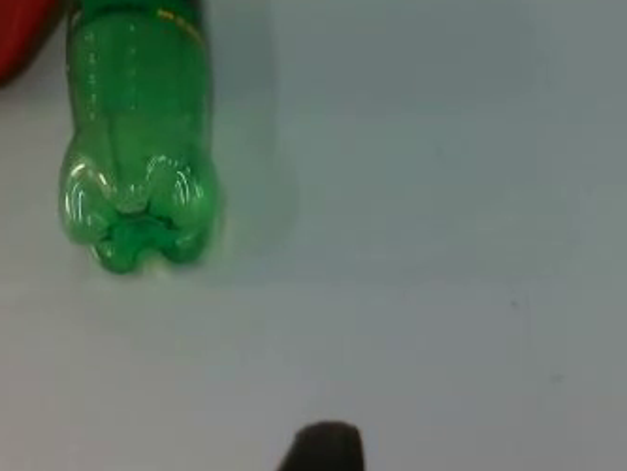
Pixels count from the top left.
Checking: how far is the spot at pixel [89, 300] from my camera right now? Reply in plain English. Answer: The depth of the spot at pixel [89, 300] is 0.478 m.
how far is it the spot at pixel [543, 398] to the spot at pixel [89, 300]
Reply in plain English. Answer: The 3D distance between the spot at pixel [543, 398] and the spot at pixel [89, 300] comes to 0.186 m.
what is distance of the spot at pixel [266, 409] to the camera
Reply in plain English. Answer: The distance from the camera to the spot at pixel [266, 409] is 0.440 m.
How far back from the lens is the spot at pixel [443, 34]? Reply in plain English. Answer: The depth of the spot at pixel [443, 34] is 0.556 m.
How much more distant than the spot at pixel [543, 398] is the spot at pixel [356, 194]? Reply in plain English. Answer: With the spot at pixel [543, 398] set to zero depth, the spot at pixel [356, 194] sits at 0.067 m.
